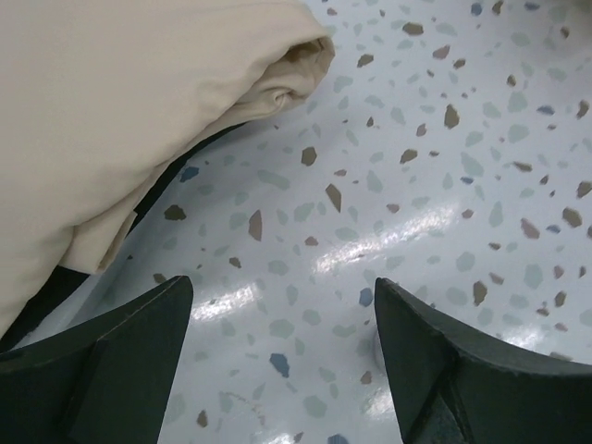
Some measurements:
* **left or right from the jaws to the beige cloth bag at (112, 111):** Left.
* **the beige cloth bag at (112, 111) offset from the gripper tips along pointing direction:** 3.1 inches.
